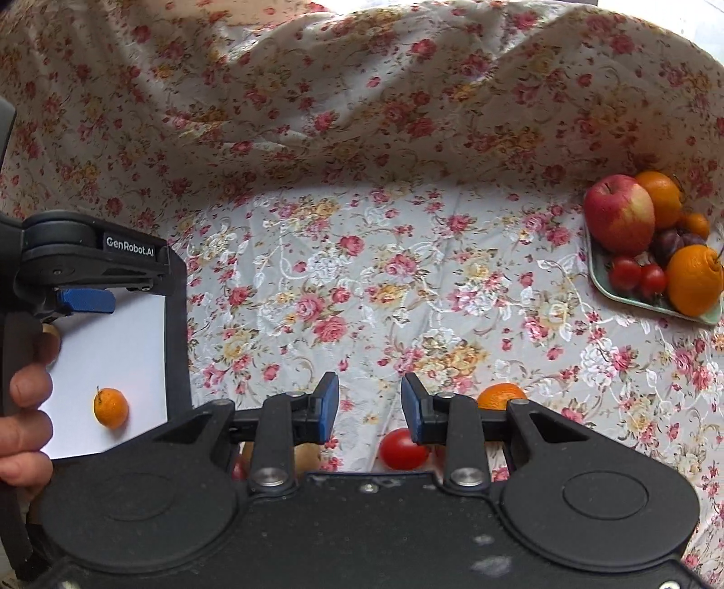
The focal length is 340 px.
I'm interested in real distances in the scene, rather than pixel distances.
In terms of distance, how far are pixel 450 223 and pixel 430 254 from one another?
0.140 feet

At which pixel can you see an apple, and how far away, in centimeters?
(618,213), 22.7 centimeters

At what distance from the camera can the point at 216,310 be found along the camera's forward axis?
0.32 m

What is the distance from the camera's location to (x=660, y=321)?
0.24 m

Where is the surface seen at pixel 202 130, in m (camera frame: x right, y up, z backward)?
(-0.202, 0.198, -0.329)

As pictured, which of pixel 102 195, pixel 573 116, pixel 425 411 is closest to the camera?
pixel 425 411

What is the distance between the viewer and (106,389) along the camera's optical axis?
25.5cm

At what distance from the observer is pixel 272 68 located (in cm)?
29.7

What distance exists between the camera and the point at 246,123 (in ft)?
1.12

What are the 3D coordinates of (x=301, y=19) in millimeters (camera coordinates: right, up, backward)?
(-77, 302, -268)

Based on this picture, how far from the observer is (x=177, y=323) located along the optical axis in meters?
0.29

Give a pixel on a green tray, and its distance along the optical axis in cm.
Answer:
(633, 297), 25.0 cm

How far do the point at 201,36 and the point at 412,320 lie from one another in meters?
0.40

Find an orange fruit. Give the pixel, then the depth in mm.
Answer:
[500, 395], 213 mm

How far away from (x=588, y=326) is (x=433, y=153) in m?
0.24

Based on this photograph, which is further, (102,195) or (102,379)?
(102,195)

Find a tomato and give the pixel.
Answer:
(402, 449)

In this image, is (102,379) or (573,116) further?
(102,379)

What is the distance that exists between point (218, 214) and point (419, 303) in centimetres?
27.9

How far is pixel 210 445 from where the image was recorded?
0.07 meters

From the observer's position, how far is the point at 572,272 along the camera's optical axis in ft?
0.90
